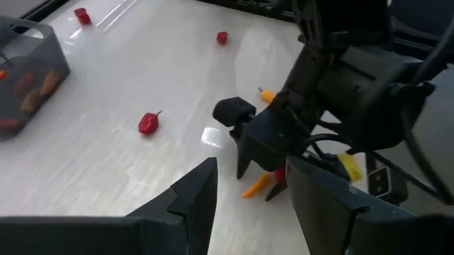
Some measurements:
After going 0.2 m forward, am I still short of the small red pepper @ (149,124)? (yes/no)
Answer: yes
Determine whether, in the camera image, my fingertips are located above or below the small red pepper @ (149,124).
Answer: In the camera image, the fingertips are below the small red pepper @ (149,124).
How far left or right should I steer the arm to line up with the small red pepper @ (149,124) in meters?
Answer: About 0.136 m to the left, I think.
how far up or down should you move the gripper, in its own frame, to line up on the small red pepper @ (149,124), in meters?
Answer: It's 0.060 m down in the gripper's frame.
